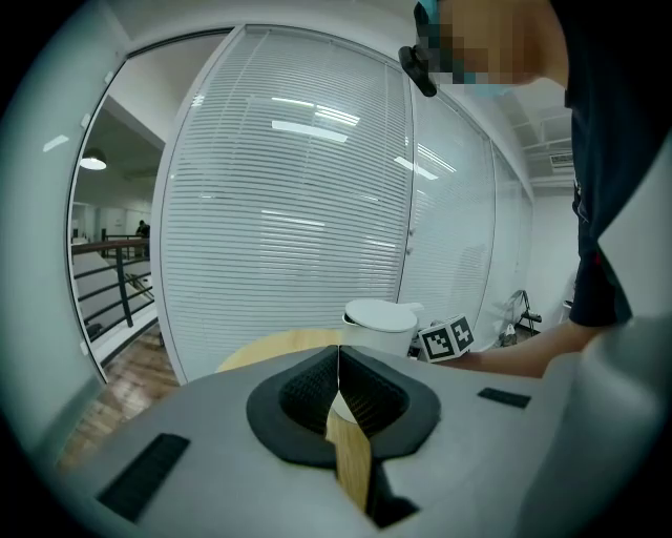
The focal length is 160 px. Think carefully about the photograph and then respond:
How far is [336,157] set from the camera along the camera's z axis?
0.604 m

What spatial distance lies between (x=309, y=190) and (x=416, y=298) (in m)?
0.808

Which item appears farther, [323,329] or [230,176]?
[323,329]

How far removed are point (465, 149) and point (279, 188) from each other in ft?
4.561

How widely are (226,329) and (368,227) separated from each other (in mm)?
779

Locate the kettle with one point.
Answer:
[380, 325]

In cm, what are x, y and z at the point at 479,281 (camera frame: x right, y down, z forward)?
(126.0, 10.7, 112.9)

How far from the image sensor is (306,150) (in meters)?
0.562

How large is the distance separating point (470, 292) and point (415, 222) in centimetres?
90.5

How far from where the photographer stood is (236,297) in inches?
22.73

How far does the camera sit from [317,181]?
60.2cm

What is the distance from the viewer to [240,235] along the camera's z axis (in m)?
0.547

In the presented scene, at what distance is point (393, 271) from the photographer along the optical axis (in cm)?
78.8

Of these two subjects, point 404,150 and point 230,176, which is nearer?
point 230,176

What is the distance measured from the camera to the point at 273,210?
0.570 meters

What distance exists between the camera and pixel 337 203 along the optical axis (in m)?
0.644

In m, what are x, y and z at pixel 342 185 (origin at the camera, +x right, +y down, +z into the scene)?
(0.023, -0.361, 0.636)

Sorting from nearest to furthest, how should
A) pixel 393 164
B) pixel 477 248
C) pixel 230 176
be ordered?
pixel 230 176, pixel 393 164, pixel 477 248
